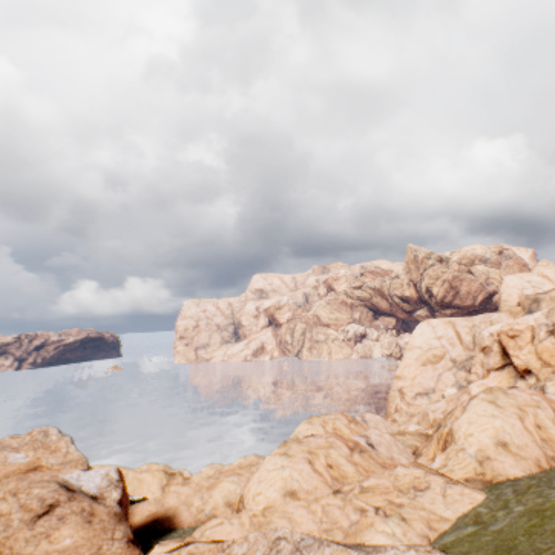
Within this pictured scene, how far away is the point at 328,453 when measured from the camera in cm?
3532

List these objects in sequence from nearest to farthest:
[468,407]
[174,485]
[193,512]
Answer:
[468,407], [193,512], [174,485]

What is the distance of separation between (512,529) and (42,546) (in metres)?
27.2

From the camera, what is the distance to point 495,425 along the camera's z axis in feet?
111

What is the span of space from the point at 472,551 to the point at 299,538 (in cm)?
771

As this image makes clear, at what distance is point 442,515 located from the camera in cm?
2533

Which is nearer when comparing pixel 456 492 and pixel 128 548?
pixel 456 492

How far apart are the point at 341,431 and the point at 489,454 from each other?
2806 centimetres

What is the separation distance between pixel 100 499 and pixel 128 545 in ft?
15.8

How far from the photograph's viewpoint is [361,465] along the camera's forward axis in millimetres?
35194

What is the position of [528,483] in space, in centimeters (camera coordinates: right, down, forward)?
(1444, 1181, 2696)

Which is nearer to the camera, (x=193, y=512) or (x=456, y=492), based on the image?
(x=456, y=492)

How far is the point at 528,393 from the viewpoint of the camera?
38.1 m

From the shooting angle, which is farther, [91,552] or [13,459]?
[13,459]

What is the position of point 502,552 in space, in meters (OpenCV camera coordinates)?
(9.15, 11.11, 19.20)

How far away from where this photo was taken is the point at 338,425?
59721mm

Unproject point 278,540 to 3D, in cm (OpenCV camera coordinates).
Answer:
(17, 1016, 1927)

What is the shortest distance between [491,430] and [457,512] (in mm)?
9849

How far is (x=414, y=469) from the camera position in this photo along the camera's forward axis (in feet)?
94.3

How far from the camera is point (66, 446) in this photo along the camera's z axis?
220ft

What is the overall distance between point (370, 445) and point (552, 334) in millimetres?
44929

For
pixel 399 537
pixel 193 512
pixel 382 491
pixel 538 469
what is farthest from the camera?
pixel 193 512

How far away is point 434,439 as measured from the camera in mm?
37878
